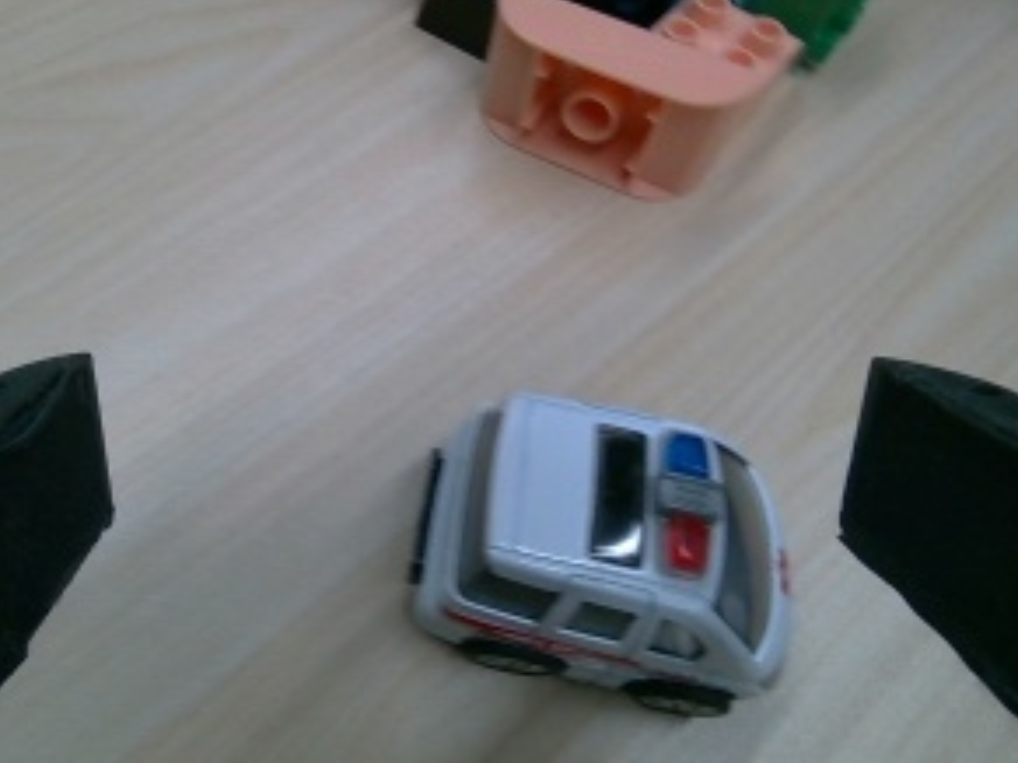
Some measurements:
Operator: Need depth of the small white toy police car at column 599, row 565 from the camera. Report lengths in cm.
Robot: 10.8 centimeters.
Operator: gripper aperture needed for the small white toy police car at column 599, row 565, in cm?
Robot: 5.7 centimeters.
